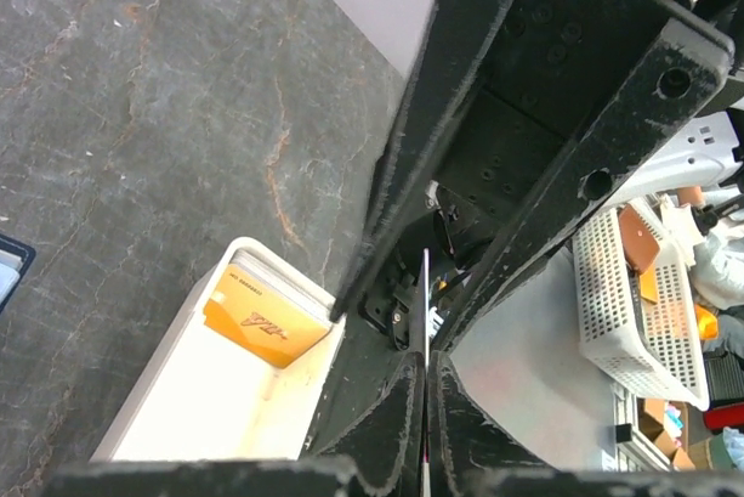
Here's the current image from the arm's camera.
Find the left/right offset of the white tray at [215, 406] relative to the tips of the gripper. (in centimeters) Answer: 14.4 cm left
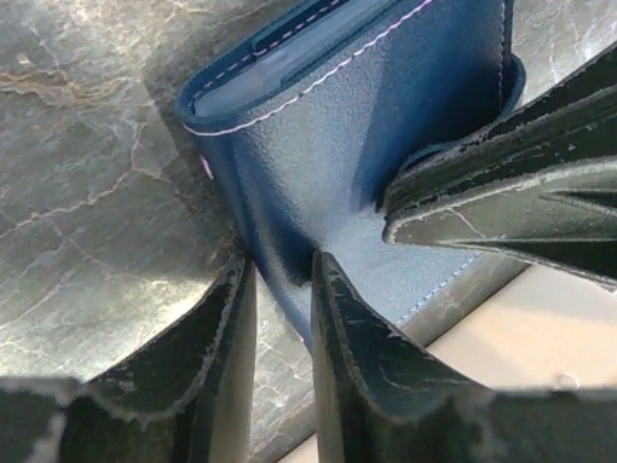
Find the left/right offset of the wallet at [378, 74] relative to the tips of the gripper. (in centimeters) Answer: 2.0 cm right
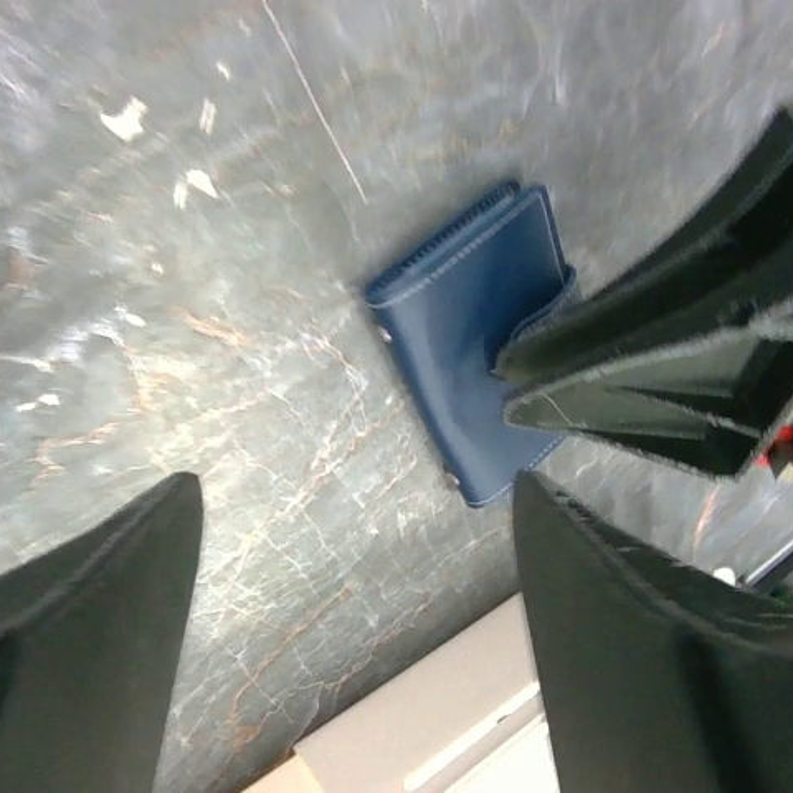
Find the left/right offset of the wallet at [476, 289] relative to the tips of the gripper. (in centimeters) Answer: 4.2 cm right
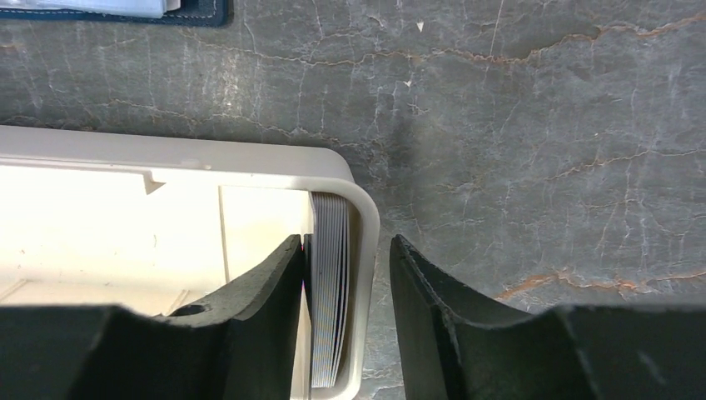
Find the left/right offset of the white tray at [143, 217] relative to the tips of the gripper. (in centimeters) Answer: 10.1 cm left
